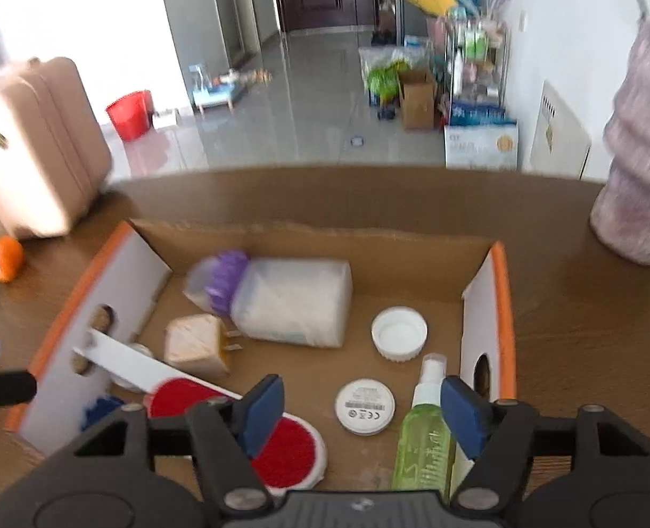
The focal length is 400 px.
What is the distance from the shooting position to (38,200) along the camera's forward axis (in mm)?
410

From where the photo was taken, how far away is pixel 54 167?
0.402m

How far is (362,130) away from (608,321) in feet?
6.414

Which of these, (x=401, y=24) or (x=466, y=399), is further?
(x=401, y=24)

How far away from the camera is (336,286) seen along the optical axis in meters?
0.291

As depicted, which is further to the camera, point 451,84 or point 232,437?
point 451,84

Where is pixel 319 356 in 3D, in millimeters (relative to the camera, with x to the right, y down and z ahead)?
(-5, 70, 297)

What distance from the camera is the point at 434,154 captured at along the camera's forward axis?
5.918 ft

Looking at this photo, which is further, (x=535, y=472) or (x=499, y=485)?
(x=535, y=472)

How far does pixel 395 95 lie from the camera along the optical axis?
2.151 meters

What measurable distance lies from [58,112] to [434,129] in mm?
1881

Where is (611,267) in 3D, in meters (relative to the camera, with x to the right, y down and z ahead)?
(0.280, -0.001, 0.317)

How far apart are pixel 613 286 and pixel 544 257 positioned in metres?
0.076

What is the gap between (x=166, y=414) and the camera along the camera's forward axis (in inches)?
9.27

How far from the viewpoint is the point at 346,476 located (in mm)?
231

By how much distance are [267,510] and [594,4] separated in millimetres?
1118

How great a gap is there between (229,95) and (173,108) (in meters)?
0.427

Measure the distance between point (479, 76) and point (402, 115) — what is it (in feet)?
1.979

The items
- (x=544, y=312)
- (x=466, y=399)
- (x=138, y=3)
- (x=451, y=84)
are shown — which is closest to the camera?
(x=466, y=399)

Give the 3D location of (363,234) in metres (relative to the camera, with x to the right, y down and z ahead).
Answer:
(0.028, -0.022, 0.288)

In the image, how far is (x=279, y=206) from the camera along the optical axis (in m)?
0.440

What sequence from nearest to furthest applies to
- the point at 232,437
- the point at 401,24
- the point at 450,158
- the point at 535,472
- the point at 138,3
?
the point at 232,437
the point at 535,472
the point at 450,158
the point at 138,3
the point at 401,24

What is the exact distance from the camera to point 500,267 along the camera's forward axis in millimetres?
250
